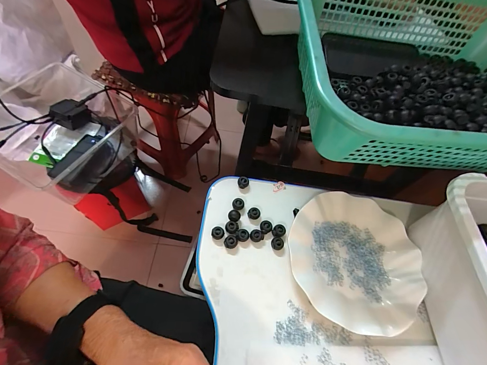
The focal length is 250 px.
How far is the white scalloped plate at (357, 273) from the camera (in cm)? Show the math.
Edge pixels: (356, 197), (357, 334)
Actual size ≈ 19.3 cm
Apparent size = √((357 - 356)² + (334 - 197)²) = 137 px
Distance = focal length · actual size / apparent size = 250 · 19.3 / 137 = 35.2 cm
